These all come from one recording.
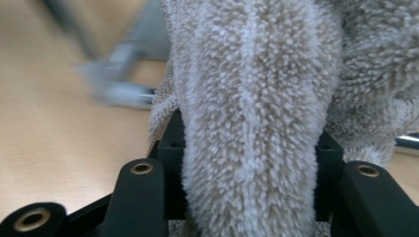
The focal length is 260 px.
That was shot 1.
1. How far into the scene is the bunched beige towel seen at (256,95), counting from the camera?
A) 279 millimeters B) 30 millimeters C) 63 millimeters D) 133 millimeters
C) 63 millimeters
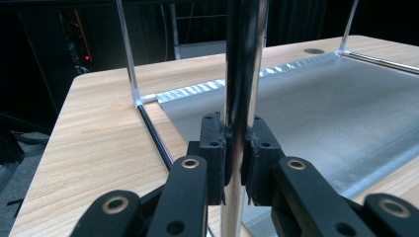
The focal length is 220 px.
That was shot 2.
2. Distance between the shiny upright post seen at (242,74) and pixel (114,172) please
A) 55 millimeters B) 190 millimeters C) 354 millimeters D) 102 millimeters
B) 190 millimeters
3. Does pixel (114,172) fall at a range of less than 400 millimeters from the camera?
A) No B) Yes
B) Yes
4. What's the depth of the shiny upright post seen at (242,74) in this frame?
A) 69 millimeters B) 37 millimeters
A) 69 millimeters
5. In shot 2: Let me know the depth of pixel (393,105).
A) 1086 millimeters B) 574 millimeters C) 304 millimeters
C) 304 millimeters
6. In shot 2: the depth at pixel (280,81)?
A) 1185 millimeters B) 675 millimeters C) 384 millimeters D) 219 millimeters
C) 384 millimeters
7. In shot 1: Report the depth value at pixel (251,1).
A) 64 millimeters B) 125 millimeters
A) 64 millimeters
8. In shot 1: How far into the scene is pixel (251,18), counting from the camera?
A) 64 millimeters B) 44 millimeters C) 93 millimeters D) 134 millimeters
A) 64 millimeters
